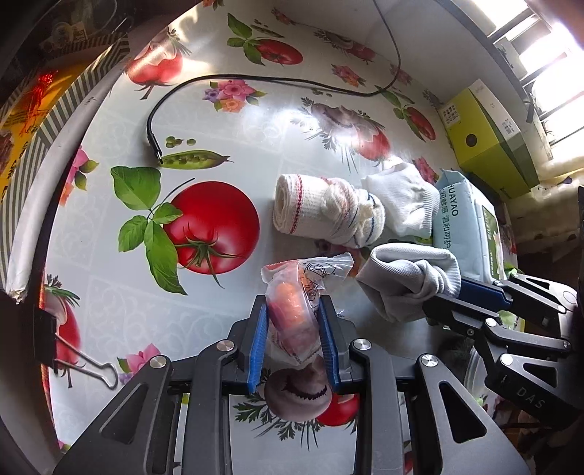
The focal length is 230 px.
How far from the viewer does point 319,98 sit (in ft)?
0.691

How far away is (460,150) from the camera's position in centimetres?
29.0

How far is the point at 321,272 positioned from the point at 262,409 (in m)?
0.113

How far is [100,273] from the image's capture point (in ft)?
0.375

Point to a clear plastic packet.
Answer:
(296,306)

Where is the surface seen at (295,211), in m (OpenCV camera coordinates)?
(0.003, -0.020, 0.131)

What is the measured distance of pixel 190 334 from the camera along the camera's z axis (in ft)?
0.424

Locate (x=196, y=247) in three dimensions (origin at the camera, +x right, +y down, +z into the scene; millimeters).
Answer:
(-63, 1, 142)

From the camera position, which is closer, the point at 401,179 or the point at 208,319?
the point at 208,319

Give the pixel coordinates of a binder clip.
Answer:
(84, 357)

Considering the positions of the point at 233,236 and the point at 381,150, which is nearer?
the point at 233,236

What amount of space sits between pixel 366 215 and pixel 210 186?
0.112m

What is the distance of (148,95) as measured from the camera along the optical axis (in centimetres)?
13.9

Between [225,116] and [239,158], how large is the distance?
48 mm

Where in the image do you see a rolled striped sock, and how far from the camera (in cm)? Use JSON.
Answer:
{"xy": [325, 208], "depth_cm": 13.3}

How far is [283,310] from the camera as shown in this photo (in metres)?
0.109

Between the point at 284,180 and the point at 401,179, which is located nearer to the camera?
the point at 284,180

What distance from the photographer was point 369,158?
211mm

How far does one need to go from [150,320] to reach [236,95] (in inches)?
8.07

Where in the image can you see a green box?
(489, 139)

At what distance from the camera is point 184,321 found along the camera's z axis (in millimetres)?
130

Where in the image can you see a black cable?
(255, 78)
